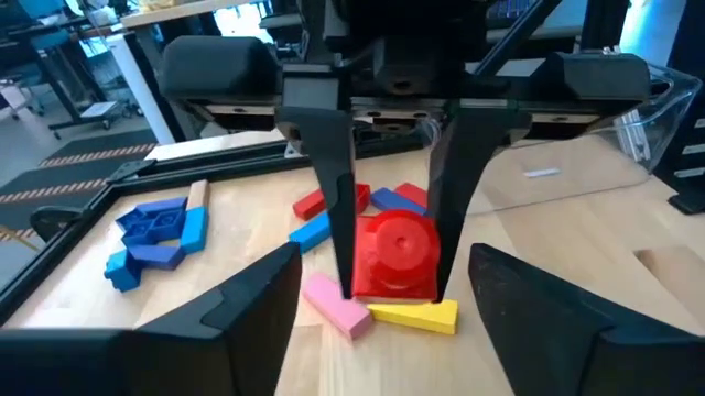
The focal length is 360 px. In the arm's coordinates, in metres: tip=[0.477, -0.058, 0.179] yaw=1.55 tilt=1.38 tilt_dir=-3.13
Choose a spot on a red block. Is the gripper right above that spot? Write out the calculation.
Red block: at (398, 242)
Spot straight below the gripper: (388, 264)
Gap right in the image ~ 0.004 m
Gap up in the image ~ 0.007 m
Image right, in the arm's axes = (cos(yaw), sin(yaw)) = (cos(1.55), sin(1.55)) = (0.021, 1.000)
Image up, in the arm's axes = (-sin(yaw), cos(yaw)) = (-1.000, 0.021)
Move = gap right * image right + gap up * image up = 0.004 * (0.021, 1.000) + 0.007 * (-1.000, 0.021) = (-0.007, 0.004) m
New position = tip + move = (0.477, -0.058) + (-0.007, 0.004) = (0.470, -0.054) m
Distance to move = sqrt((-0.007)**2 + 0.004**2) = 0.008 m
Lined up (within 0.02 m)? 0.008 < 0.02, so yes
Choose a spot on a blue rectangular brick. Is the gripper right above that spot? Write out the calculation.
Blue rectangular brick: at (312, 234)
Spot straight below the gripper: (388, 264)
Gap right in the image ~ -0.084 m
Gap up in the image ~ 0.227 m
Image right, in the arm's axes = (cos(yaw), sin(yaw)) = (cos(1.55), sin(1.55)) = (0.021, 1.000)
Image up, in the arm's axes = (-sin(yaw), cos(yaw)) = (-1.000, 0.021)
Move = gap right * image right + gap up * image up = -0.084 * (0.021, 1.000) + 0.227 * (-1.000, 0.021) = (-0.229, -0.079) m
New position = tip + move = (0.477, -0.058) + (-0.229, -0.079) = (0.248, -0.137) m
Distance to move = sqrt((-0.229)**2 + (-0.079)**2) = 0.242 m
Lined up (within 0.02 m)? 0.242 >= 0.02, so no
